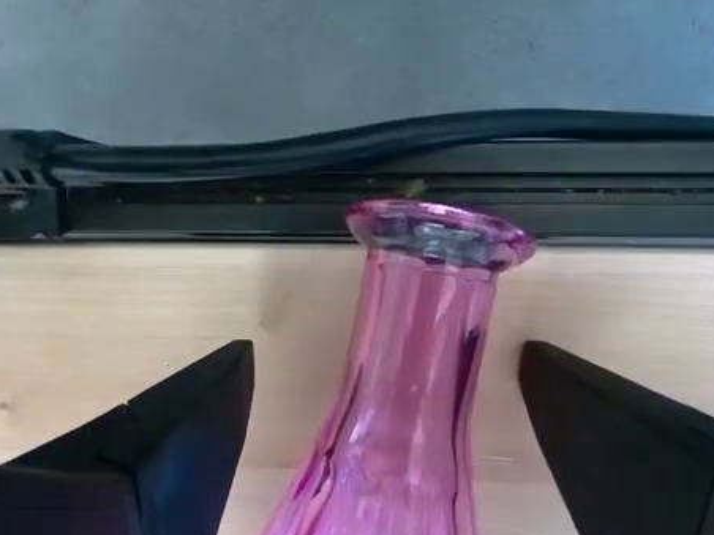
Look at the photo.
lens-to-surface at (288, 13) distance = 107 millimetres.
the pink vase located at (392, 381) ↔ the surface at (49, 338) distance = 84 millimetres.
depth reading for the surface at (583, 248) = 104 millimetres.
